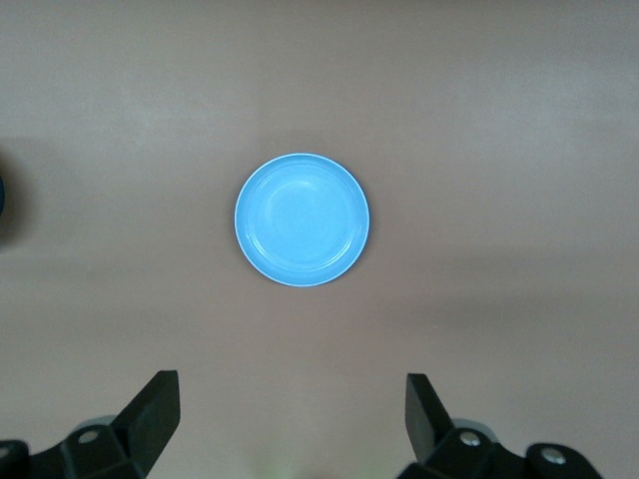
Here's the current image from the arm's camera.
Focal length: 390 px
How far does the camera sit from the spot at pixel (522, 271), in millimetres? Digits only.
601

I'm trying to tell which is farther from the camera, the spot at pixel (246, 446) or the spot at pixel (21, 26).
spot at pixel (246, 446)

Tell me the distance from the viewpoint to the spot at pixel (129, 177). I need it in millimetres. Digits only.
582

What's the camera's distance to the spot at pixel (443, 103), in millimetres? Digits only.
559

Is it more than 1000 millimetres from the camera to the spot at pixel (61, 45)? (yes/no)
No.

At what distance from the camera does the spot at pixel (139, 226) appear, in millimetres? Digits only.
594

